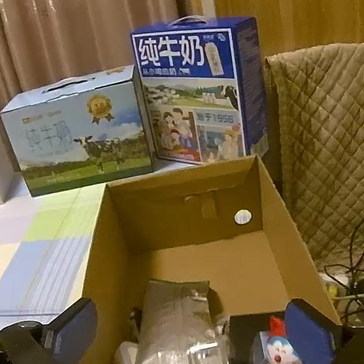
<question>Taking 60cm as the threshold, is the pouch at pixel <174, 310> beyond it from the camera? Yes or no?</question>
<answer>no</answer>
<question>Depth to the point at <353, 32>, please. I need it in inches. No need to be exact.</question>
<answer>29in</answer>
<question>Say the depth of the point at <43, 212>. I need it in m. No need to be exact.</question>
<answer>0.74m</answer>
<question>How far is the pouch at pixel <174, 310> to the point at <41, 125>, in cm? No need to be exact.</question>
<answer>48cm</answer>
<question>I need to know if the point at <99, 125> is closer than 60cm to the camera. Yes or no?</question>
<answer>no</answer>
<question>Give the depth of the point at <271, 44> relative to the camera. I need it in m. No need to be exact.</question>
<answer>0.75m</answer>
